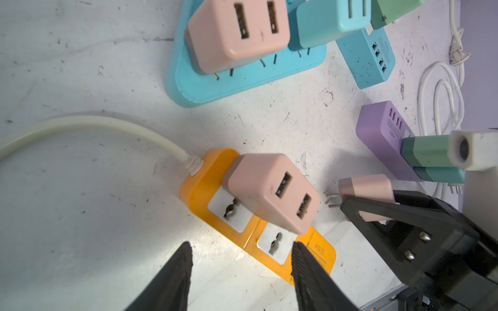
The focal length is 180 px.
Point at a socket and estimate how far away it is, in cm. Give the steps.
Pixel: (365, 50)
Edge pixels: (348, 66), (390, 47)
Apparent span = √((390 - 348)² + (66 - 47)²) = 46 px
Actual span ≈ 5.8 cm
Distance from the camera = focal length · actual span / apparent span = 180 · 5.8 / 46 = 22.7 cm
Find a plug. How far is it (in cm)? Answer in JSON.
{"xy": [236, 31], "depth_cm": 7.3}
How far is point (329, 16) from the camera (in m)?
0.112
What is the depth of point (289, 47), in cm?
14.6
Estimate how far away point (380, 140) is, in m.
0.233
